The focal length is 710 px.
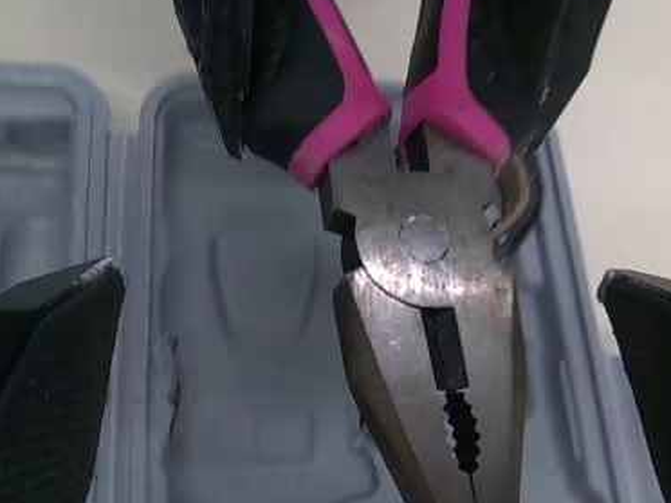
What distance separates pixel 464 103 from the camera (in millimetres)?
105

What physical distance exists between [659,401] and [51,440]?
73 mm

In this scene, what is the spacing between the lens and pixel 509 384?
0.09 meters

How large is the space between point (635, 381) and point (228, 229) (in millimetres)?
117

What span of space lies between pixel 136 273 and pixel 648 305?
0.12 m

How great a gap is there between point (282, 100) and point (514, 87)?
0.04m

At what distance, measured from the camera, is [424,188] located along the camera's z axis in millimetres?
102

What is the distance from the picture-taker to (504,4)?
0.11m

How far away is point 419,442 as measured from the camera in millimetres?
90

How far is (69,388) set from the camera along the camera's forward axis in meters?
0.08

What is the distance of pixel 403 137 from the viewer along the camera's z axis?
0.360 feet

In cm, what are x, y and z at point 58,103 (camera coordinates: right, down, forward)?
(-7.1, -3.8, 17.7)

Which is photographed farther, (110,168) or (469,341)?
(110,168)

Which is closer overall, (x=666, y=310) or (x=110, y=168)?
(x=666, y=310)

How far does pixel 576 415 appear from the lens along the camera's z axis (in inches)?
7.27

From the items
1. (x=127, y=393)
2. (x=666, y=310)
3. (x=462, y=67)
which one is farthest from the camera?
(x=127, y=393)

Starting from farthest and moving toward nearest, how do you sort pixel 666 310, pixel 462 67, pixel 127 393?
pixel 127 393, pixel 462 67, pixel 666 310

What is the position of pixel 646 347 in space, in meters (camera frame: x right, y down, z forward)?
(0.040, 0.012, 0.093)

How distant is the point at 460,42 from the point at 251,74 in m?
0.03

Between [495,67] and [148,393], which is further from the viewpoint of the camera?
[148,393]

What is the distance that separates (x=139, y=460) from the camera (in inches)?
6.31

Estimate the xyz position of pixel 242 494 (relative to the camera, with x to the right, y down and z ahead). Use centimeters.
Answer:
(-2.2, 5.8, 16.9)
